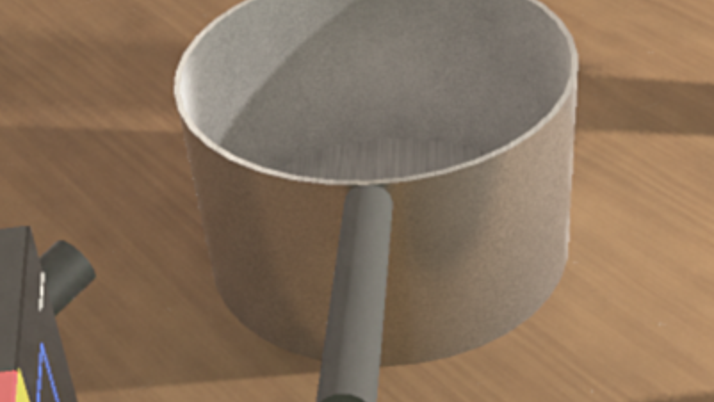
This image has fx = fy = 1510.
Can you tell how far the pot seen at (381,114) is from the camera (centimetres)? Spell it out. eighty-eight centimetres
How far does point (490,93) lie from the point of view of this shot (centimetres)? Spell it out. eighty-five centimetres
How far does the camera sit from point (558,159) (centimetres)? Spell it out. seventy-three centimetres
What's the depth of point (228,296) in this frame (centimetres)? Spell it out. seventy-eight centimetres
